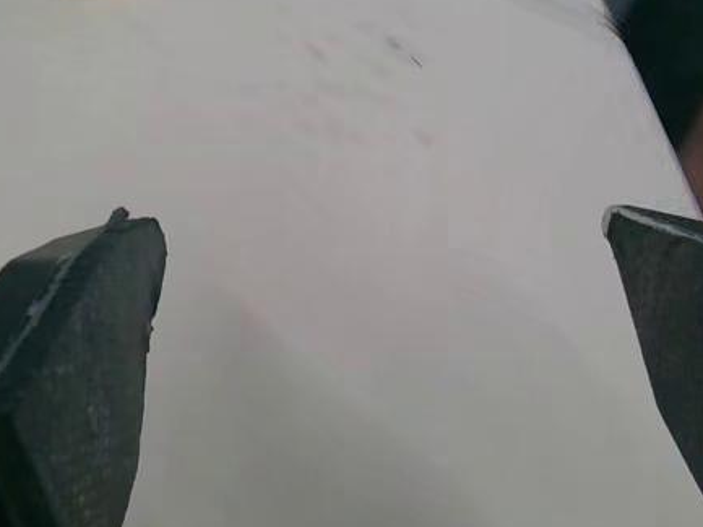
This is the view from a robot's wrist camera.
pixel column 125, row 320 vs pixel column 332, row 364, which is further away
pixel column 332, row 364
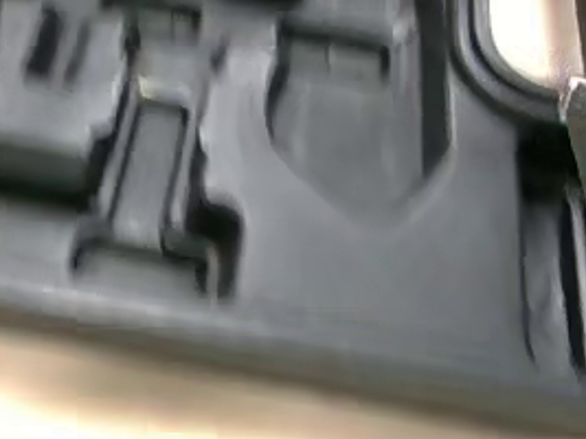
pixel column 40, row 323 vs pixel column 457, row 187, which is further away
pixel column 457, row 187
